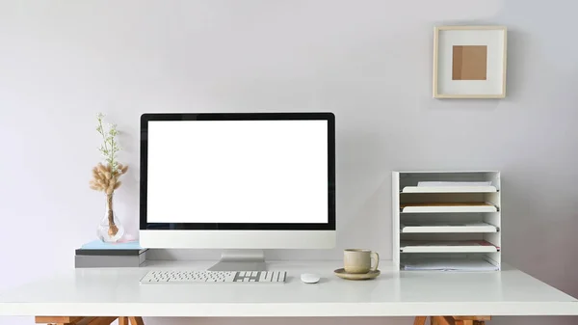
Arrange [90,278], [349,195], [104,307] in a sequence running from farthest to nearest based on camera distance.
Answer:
[349,195], [90,278], [104,307]

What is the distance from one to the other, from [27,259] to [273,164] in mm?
1066

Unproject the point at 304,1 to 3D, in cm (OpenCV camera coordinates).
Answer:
(6, -62, 229)

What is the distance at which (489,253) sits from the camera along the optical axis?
2.16 meters

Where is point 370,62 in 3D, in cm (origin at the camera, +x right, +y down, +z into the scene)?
(31, -38, 228)

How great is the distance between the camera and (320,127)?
204cm

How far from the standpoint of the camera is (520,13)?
7.47ft

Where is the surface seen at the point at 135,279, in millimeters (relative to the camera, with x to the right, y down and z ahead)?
(-500, 379, 1938)

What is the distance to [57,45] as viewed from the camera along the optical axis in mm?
2307

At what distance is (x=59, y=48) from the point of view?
90.8 inches

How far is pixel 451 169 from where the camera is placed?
228 centimetres

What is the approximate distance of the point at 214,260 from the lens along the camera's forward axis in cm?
229

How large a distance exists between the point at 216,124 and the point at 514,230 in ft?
3.98

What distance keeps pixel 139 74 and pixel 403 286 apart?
1.27 meters

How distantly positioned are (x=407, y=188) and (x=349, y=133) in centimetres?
35

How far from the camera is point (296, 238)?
203 cm

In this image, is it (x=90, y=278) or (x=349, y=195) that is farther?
(x=349, y=195)

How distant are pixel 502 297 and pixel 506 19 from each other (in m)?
1.13

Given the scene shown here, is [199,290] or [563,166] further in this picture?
[563,166]

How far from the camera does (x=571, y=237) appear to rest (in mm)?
2297

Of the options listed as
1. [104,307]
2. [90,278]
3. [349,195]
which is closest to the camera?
[104,307]

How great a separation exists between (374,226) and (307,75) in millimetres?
632
